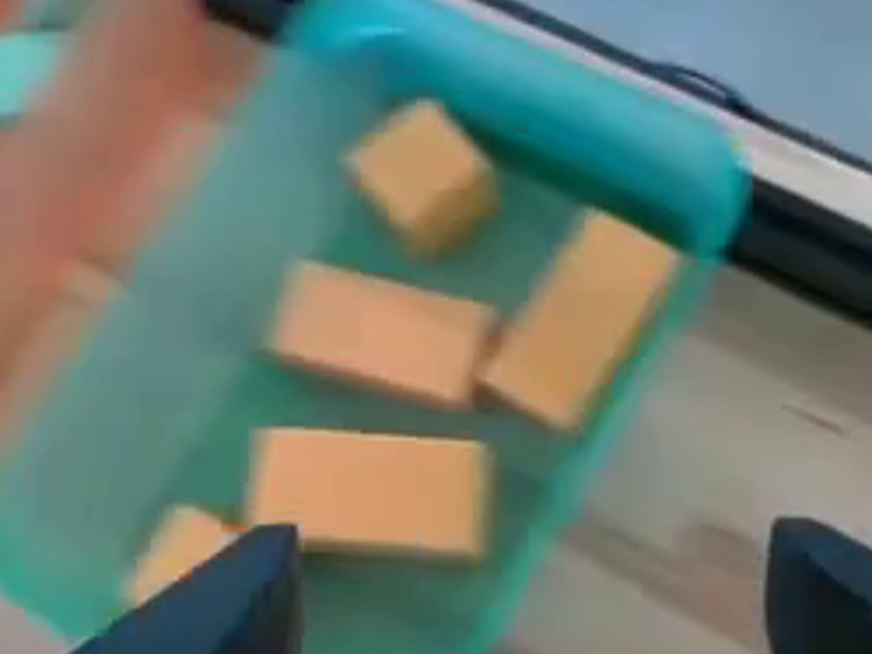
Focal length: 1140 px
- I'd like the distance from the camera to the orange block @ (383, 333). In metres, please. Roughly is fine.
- That's 0.32 metres.
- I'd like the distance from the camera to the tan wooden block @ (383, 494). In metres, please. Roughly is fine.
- That's 0.30 metres.
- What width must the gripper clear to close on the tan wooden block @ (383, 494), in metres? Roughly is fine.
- About 0.03 metres across.
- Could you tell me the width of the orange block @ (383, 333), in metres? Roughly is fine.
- Probably around 0.03 metres.
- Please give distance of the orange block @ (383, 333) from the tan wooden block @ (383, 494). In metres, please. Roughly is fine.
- 0.05 metres or so.
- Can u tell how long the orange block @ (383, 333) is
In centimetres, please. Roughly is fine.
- I make the orange block @ (383, 333) about 6 centimetres.
